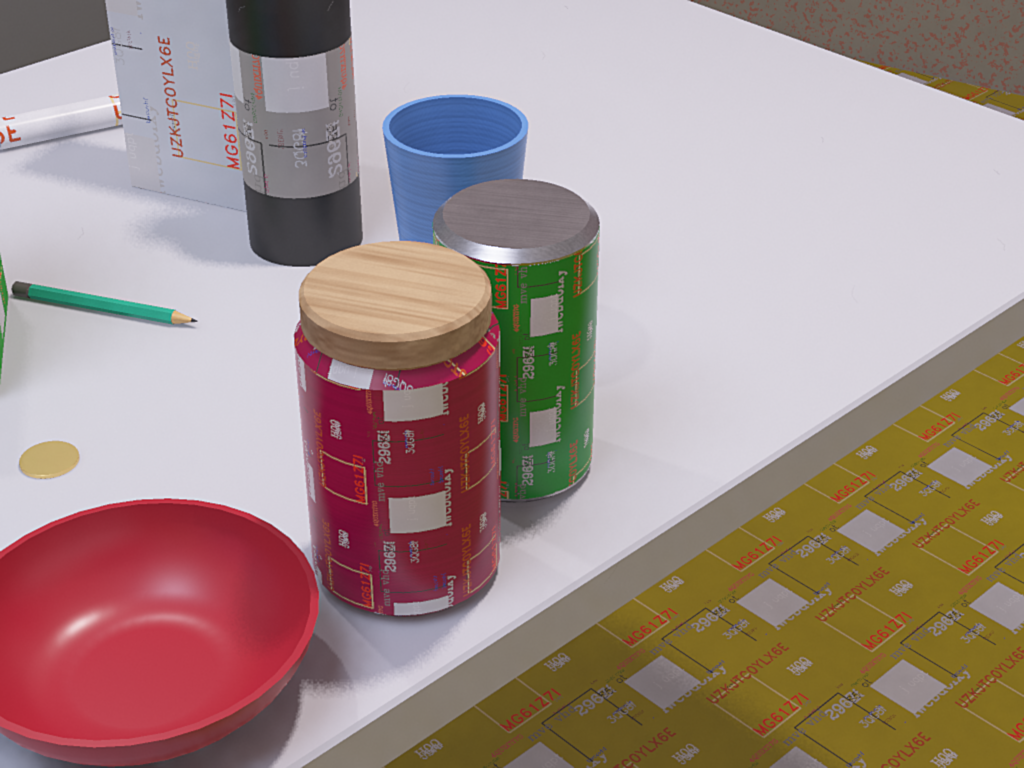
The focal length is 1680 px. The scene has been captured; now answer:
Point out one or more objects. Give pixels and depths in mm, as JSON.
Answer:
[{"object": "coin", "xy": [49, 459], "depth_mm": 728}, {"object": "pencil", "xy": [99, 303], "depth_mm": 828}]

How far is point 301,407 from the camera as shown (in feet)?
2.018

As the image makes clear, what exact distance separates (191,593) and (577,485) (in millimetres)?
170

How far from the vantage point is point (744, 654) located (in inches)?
74.36

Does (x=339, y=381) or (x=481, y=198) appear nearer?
(x=339, y=381)

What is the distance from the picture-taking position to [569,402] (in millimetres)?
682

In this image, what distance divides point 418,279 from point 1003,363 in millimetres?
1920

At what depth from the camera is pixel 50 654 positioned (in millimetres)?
622

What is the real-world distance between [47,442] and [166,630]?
143 millimetres

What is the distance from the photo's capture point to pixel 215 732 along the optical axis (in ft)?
1.828

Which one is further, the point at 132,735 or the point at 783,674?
the point at 783,674

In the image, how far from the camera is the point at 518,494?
698 millimetres

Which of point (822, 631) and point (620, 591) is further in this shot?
point (822, 631)

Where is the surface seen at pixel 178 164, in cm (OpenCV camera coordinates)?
(-18.2, -12.0, 91.9)

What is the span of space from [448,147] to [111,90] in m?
0.338

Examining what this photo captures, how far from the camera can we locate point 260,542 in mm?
639

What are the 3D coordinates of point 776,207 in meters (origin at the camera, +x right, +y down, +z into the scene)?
(0.145, -0.097, 0.923)

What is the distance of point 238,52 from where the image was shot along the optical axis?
81.4 centimetres
